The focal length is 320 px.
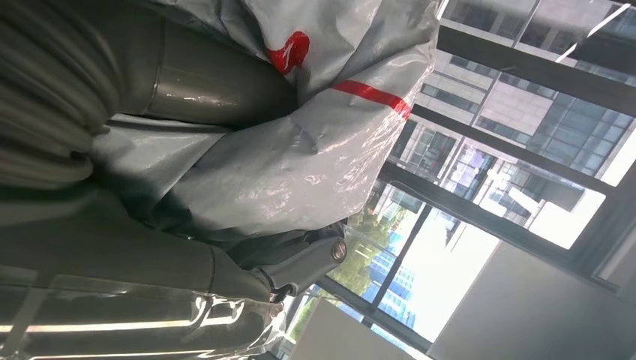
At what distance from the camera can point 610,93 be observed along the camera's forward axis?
2443 mm
